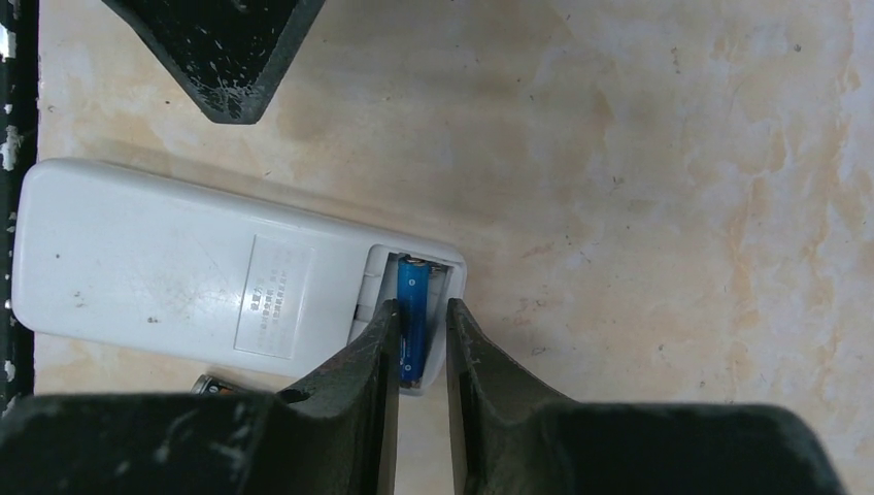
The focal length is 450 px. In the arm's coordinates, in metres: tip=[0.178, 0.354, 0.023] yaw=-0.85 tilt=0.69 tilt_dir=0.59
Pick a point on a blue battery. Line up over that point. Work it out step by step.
Blue battery: at (413, 268)
Spot straight below the gripper: (425, 311)
Gap right in the picture ≈ -0.004 m
Gap up in the picture ≈ 0.015 m
Picture right, in the arm's axes = (cos(yaw), sin(yaw)) = (cos(-0.85), sin(-0.85)) = (0.660, -0.751)
Picture up, in the arm's axes = (-sin(yaw), cos(yaw)) = (0.751, 0.660)
Move = gap right × picture right + gap up × picture up = -0.004 × (0.660, -0.751) + 0.015 × (0.751, 0.660) = (0.009, 0.013) m
Goal = tip + move = (0.178, 0.354) + (0.009, 0.013) = (0.187, 0.367) m
Length of the move = √(0.009² + 0.013²) = 0.016 m
Lined up before the move (within 0.02 m)? 0.016 < 0.02, so yes
